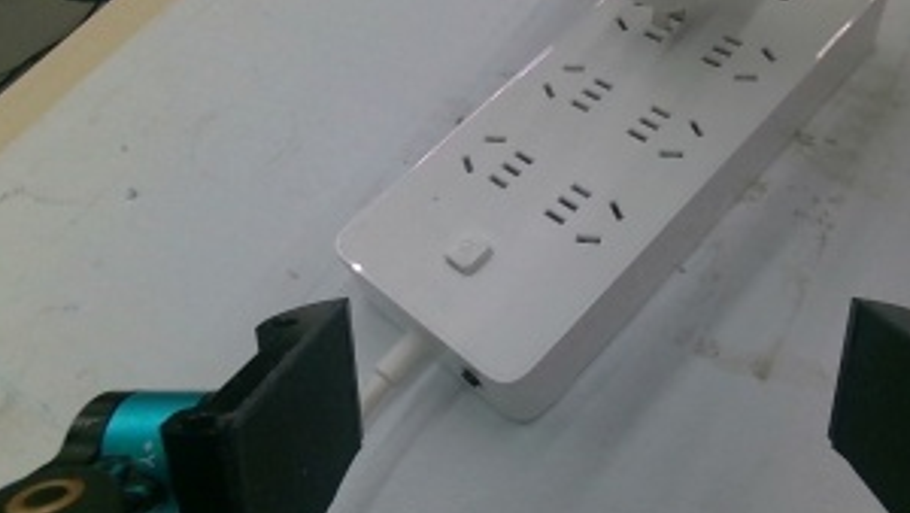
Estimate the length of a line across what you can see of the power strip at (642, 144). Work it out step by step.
Physical span ≈ 9.0 cm
Endpoints: (542, 54), (720, 215)
Span in pixels = √((720 − 542)² + (215 − 54)²) = 240 px
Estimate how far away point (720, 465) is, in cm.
19.3
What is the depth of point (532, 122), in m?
0.23
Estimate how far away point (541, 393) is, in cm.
19.8
